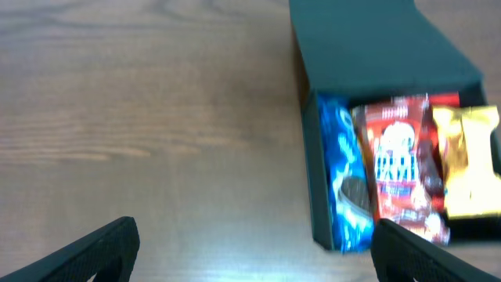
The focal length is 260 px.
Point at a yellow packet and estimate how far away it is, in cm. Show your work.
Location: (466, 124)
Edge pixels: (465, 108), (468, 217)
Apparent size = √((468 - 465)² + (217 - 108)²) = 109 px
True size ≈ 11.9 cm
Depth = focal length × true size / apparent size = 260 × 11.9 / 109 = 28.4 cm
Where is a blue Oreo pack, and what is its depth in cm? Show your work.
Location: (348, 191)
Edge pixels: (339, 100), (355, 251)
Apparent size = √((355 - 339)² + (251 - 100)²) = 152 px
True size ≈ 16.4 cm
Depth = focal length × true size / apparent size = 260 × 16.4 / 152 = 28.1 cm
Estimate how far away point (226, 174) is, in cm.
35.5
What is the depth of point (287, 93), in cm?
37.9
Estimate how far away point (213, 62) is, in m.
0.395
